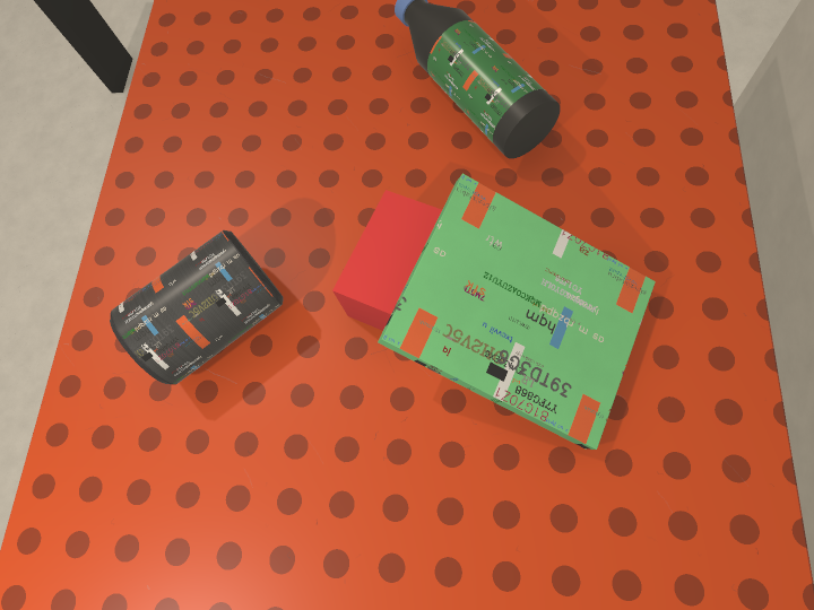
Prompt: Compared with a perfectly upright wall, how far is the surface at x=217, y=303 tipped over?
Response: 50 deg.

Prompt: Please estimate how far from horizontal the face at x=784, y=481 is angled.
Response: 0 deg.

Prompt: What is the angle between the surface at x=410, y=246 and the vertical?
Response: 90 deg.

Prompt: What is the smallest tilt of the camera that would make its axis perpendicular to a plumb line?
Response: 69 deg.

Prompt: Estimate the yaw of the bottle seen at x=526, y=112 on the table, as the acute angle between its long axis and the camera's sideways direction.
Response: 56 deg.

